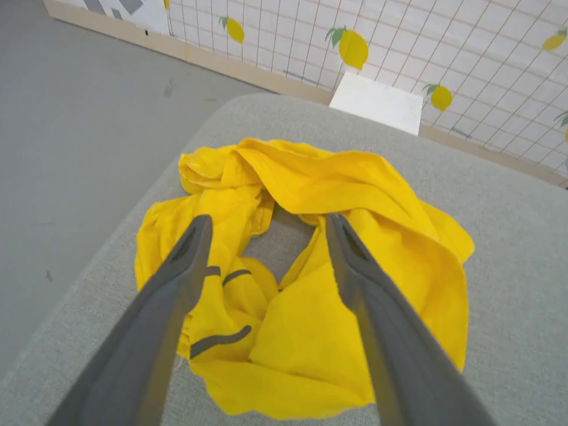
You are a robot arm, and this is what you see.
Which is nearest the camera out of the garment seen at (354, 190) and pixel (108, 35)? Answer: garment seen at (354, 190)
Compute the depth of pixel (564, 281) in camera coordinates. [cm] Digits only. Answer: 27
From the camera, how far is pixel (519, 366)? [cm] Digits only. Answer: 22
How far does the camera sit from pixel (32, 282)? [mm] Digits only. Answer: 540
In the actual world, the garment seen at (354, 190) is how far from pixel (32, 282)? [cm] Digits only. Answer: 67
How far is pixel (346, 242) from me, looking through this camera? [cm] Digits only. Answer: 10
